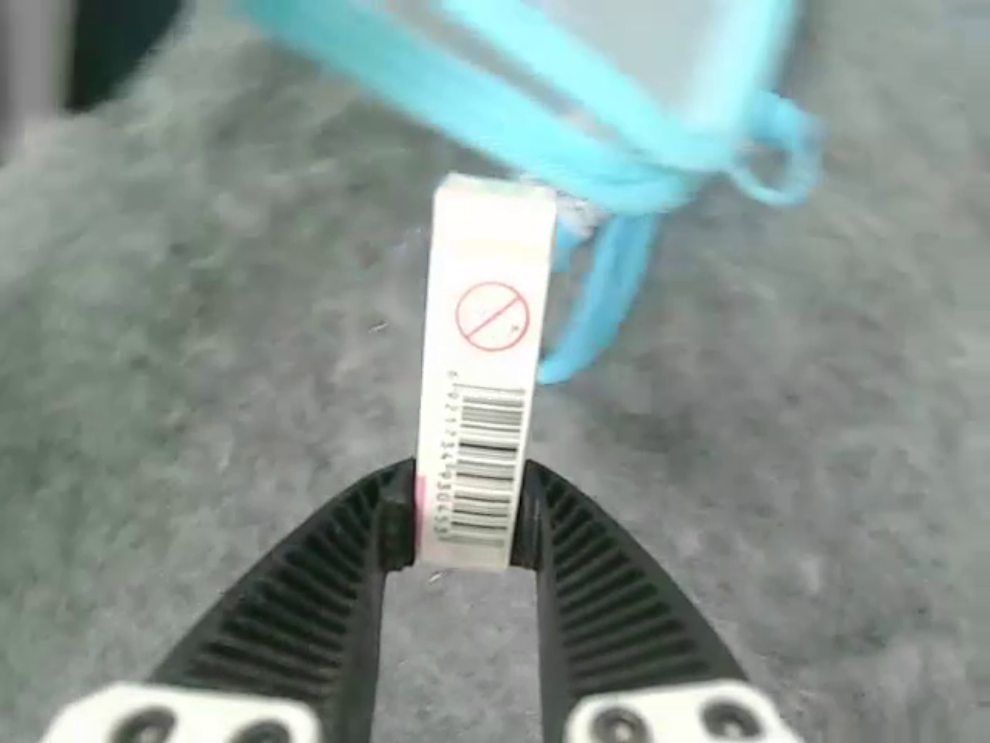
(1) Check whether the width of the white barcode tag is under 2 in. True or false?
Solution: true
